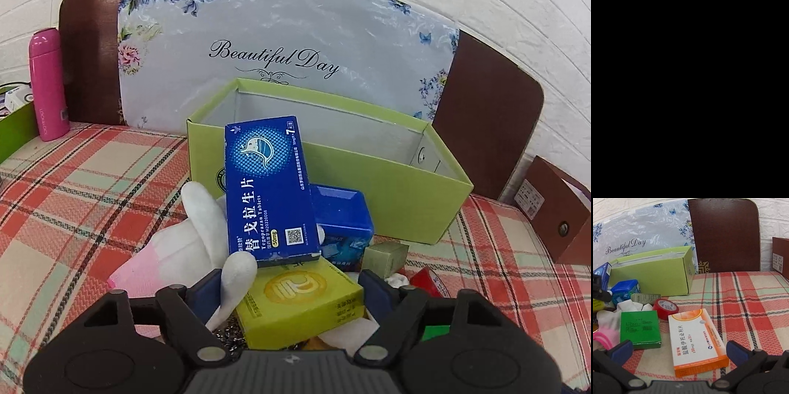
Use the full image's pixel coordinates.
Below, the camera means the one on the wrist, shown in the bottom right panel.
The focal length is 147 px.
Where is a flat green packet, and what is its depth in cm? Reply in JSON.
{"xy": [640, 328], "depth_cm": 21.0}
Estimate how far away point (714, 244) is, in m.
0.410
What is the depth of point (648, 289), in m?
0.342
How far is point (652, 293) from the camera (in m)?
0.340
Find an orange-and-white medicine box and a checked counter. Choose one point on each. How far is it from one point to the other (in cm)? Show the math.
Orange-and-white medicine box: pixel (697, 341), depth ≈ 18.6 cm
Checked counter: pixel (766, 315), depth ≈ 22.8 cm
Difference across the image ≈ 13.7 cm
Depth difference = 22.8 − 18.6 = 4.2 cm
Distance = √(difference across the image² + depth difference²) = √(13.7² + 4.2²) = 14.3 cm
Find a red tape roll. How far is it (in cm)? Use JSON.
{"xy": [665, 307], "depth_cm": 25.9}
